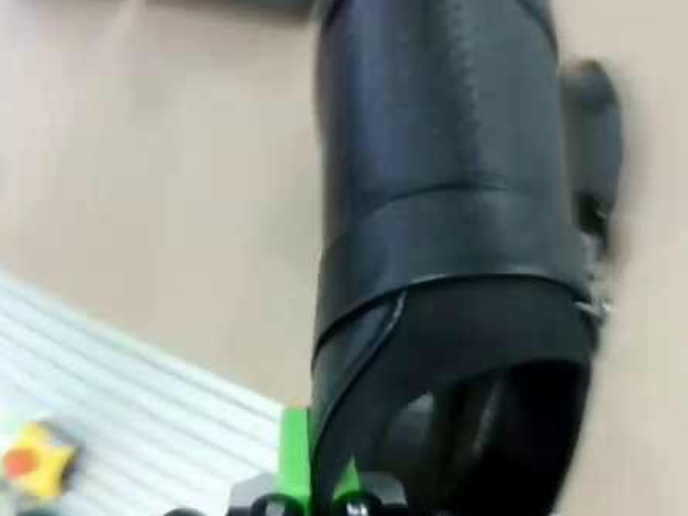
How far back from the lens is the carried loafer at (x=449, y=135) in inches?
5 inches
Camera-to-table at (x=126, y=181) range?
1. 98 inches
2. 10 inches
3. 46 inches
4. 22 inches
4.
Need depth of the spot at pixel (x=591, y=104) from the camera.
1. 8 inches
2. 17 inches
2.
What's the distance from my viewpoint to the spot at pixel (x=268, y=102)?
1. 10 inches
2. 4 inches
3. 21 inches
3.
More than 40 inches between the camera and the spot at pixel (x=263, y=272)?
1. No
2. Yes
1.
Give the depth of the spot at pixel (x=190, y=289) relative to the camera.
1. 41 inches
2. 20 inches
2.
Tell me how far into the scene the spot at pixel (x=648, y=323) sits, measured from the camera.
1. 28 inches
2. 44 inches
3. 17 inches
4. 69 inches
3.
